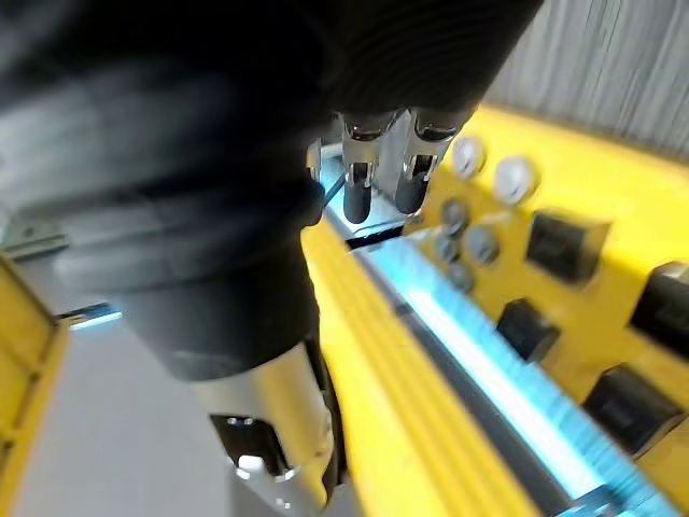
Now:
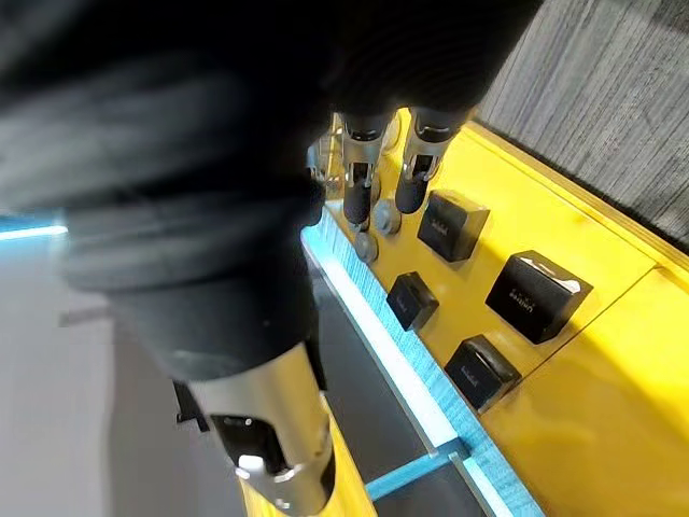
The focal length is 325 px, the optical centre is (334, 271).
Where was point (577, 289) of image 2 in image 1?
out of view
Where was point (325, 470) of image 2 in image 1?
on the gripper
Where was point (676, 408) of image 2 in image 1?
out of view
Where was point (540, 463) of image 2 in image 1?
out of view
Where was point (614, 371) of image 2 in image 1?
out of view
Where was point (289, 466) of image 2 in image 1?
on the gripper
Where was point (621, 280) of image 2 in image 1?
out of view
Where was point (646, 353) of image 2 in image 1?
out of view
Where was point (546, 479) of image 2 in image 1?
out of view
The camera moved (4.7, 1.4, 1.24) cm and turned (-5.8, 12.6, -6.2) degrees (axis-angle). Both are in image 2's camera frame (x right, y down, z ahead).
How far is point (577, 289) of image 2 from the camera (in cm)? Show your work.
Match in image 1: out of view, so can't triangulate
Depth ~ 41.0 cm
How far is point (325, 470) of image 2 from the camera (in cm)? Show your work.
Match in image 1: it moves with the camera, so can't triangulate
Depth ~ 9.6 cm
